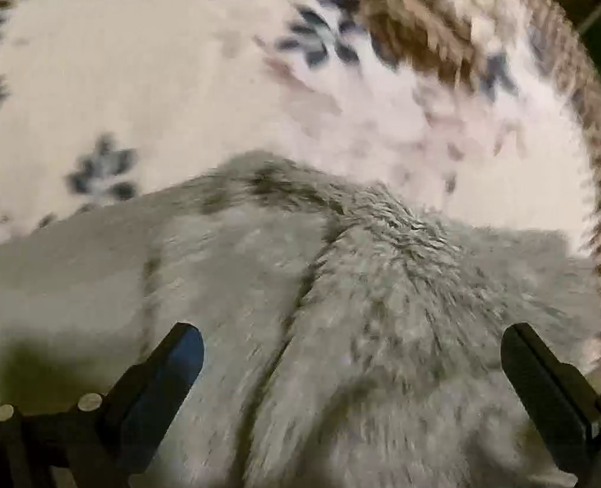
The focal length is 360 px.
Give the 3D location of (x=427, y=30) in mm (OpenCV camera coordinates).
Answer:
(110, -192, 258)

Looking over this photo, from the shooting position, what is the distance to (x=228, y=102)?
0.708 ft

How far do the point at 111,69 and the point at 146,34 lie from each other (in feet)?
0.125

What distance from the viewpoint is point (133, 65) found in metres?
0.204

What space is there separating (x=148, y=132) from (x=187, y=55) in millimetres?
63

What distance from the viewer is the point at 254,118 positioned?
0.716ft

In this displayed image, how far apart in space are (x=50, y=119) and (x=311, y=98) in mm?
187

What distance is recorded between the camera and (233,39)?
22.2 centimetres

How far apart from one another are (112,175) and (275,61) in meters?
0.136

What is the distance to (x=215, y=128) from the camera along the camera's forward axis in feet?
0.695

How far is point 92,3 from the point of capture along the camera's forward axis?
197 millimetres

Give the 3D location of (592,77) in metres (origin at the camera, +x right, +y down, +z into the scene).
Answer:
(0.421, -0.239, 0.337)

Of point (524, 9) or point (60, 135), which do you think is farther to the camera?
point (524, 9)

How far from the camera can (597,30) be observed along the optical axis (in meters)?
0.962

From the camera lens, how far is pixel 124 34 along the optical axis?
0.668 ft

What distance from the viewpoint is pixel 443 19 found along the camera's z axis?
26.3 cm

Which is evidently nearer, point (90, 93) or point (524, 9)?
point (90, 93)

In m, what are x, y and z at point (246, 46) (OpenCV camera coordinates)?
(-0.043, -0.140, 0.223)

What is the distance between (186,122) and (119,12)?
0.395 feet

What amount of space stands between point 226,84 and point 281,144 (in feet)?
0.193

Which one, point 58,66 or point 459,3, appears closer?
point 58,66
